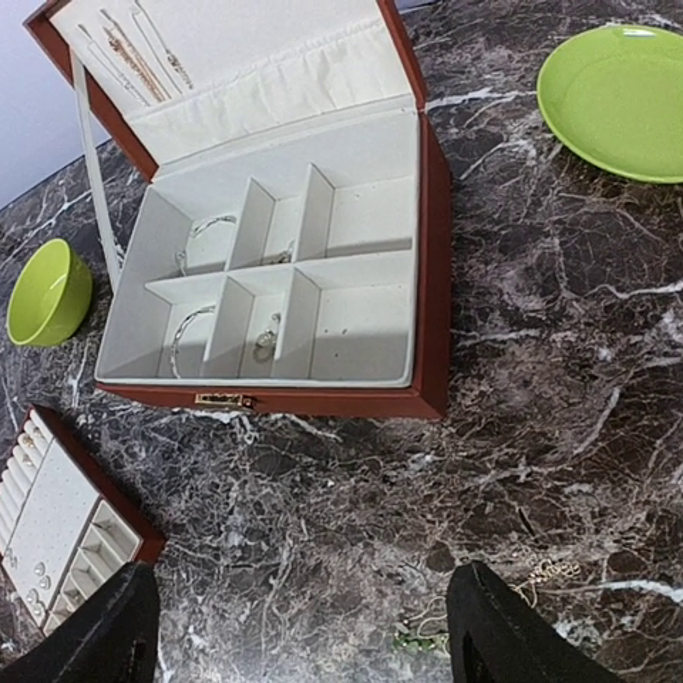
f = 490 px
[request] To get the lime-green plate at 642,100 over to the cream-lined tray at 63,527, would it have to go right or left in the image?
[reply] left
[request] Which way, up or down in the image, would the green bowl at 44,327 have to slide to end up at the lime-green plate at 642,100?
[reply] up
[request] Left or right: which lateral move takes the gripper toward the green bowl at 44,327?
[reply] left
[request] Answer up or down. In the frame, which way is the green bowl at 44,327 from the cream-lined tray at 63,527?
[reply] up
[request] In camera depth, does carrying the green bowl at 44,327 to the lime-green plate at 642,100 take it farther from the lens or closer to the lens?
[reply] closer
